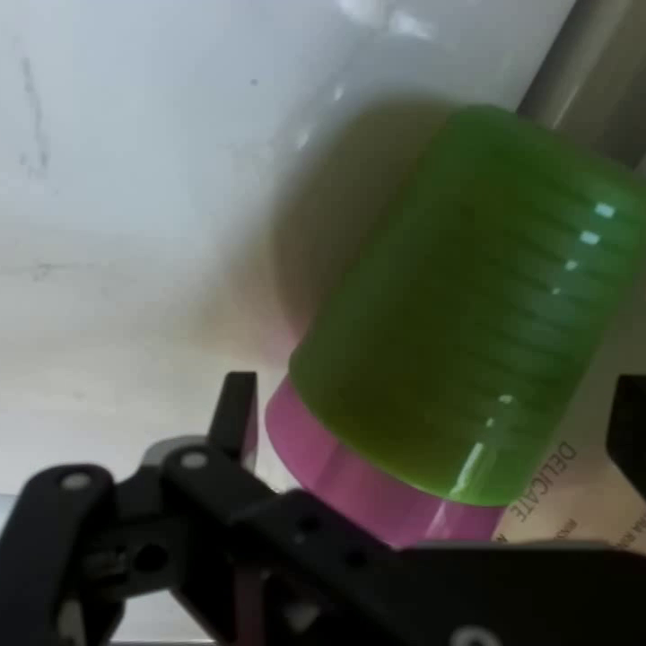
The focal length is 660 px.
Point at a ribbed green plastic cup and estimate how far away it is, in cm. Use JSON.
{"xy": [440, 360], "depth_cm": 15.1}
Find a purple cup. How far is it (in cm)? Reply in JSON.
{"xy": [407, 517], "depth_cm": 16.1}
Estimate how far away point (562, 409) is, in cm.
16.2
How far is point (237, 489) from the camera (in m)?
0.106
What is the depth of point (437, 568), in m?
0.086
